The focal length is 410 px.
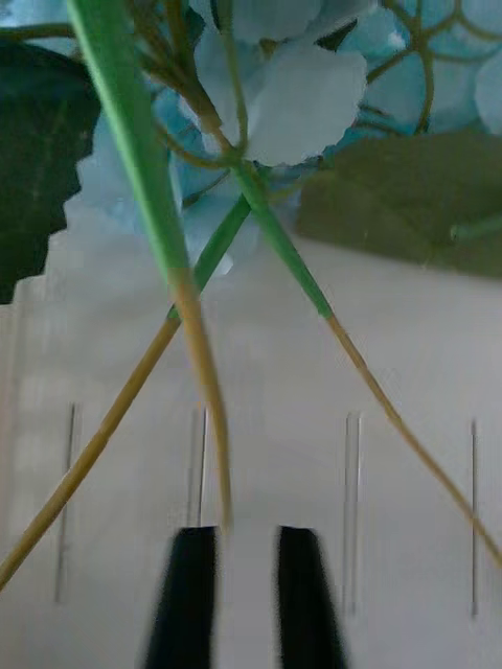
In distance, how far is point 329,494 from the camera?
160 mm

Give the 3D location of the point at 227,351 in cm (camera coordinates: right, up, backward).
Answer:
(-0.9, -0.7, -16.5)

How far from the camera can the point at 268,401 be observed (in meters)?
0.16

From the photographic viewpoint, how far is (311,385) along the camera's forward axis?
16.4cm

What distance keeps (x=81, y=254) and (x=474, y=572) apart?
200 mm

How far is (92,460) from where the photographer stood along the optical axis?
0.16m

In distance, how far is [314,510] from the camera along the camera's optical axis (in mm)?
159

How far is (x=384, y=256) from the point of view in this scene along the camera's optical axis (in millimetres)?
170

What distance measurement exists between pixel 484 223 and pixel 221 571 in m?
0.17

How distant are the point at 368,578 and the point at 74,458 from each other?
12.3cm

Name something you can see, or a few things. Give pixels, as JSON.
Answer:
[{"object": "blue flowers", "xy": [294, 106]}]

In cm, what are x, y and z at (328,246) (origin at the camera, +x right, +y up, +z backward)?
(3.3, 3.7, -17.0)

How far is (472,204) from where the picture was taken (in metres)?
0.16

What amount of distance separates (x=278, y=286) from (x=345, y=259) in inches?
1.19

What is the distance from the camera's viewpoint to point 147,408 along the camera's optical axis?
162 mm
